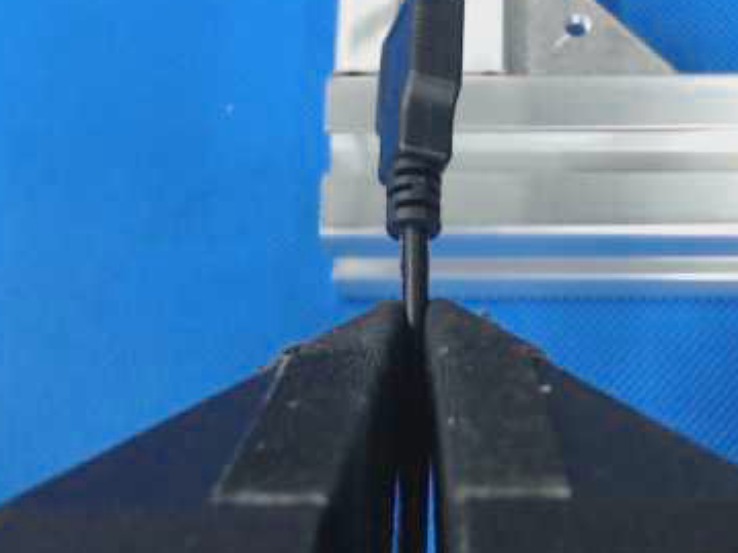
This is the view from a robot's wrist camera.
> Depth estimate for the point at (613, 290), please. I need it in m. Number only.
0.232
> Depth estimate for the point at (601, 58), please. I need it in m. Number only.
0.232
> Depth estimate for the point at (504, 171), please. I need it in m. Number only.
0.221
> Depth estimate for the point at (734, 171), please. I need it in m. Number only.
0.221
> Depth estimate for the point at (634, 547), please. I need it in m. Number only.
0.077
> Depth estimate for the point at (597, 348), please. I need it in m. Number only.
0.234
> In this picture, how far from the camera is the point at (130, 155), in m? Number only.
0.259
